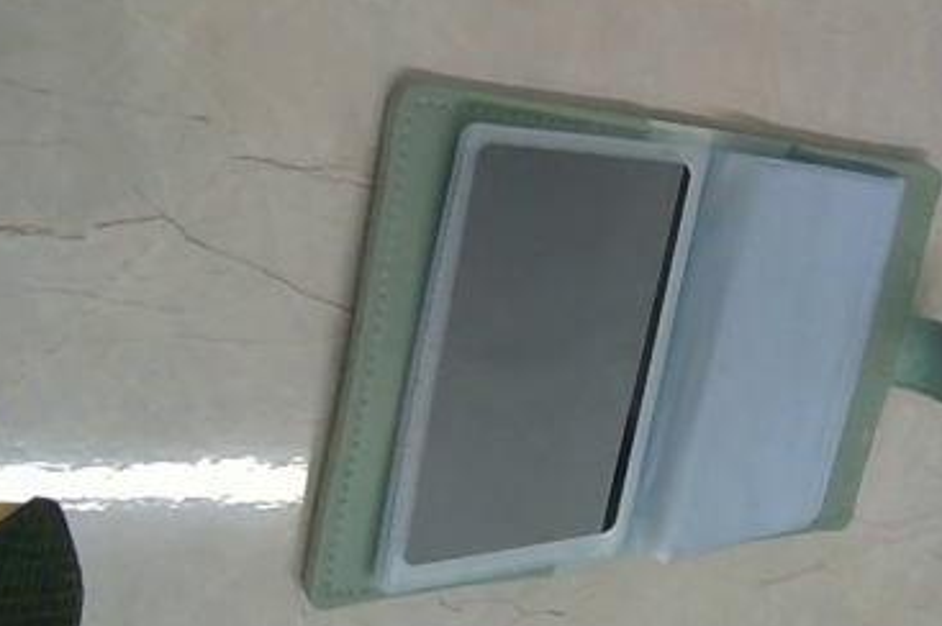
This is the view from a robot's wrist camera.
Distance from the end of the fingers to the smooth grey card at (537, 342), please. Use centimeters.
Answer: 11.1 centimeters away.
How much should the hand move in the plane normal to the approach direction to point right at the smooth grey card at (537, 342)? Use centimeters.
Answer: The gripper should go 0.5 centimeters to the left and 4.7 centimeters down.
